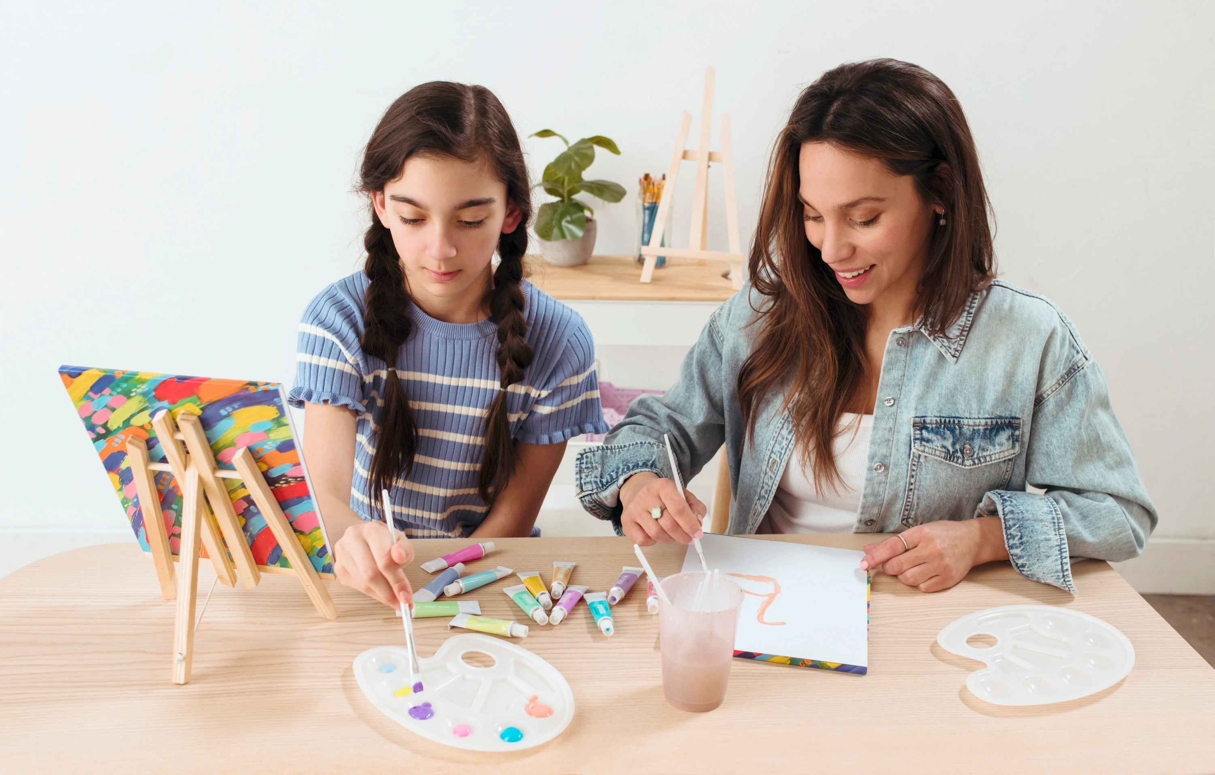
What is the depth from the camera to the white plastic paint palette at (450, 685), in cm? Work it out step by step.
Edges: (361, 689), (571, 690)
Actual size across the line of sight ≈ 19.1 cm
Size in pixels = √((571 − 361)² + (690 − 689)²) = 210 px
Focal length ≈ 810 px
Distance from the camera = focal length × actual size / size in pixels = 810 × 19.1 / 210 = 73.7 cm
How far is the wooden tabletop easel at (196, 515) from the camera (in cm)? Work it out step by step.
Edges: (162, 411), (184, 682)
Actual size across the line of sight ≈ 26.6 cm
Size in pixels = √((184 − 162)² + (682 − 411)²) = 272 px
Distance from the camera = focal length × actual size / size in pixels = 810 × 26.6 / 272 = 79.2 cm
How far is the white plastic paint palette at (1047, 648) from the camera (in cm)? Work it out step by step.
Edges: (940, 646), (1132, 646)
Actual size across the line of sight ≈ 18.9 cm
Size in pixels = 1132 − 940 = 192 px
Distance from the camera = focal length × actual size / size in pixels = 810 × 18.9 / 192 = 79.7 cm
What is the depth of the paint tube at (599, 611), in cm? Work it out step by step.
Edges: (597, 592), (606, 636)
Actual size across the line of sight ≈ 4.7 cm
Size in pixels = √((606 − 597)² + (636 − 592)²) = 45 px
Distance from the camera = focal length × actual size / size in pixels = 810 × 4.7 / 45 = 84.6 cm
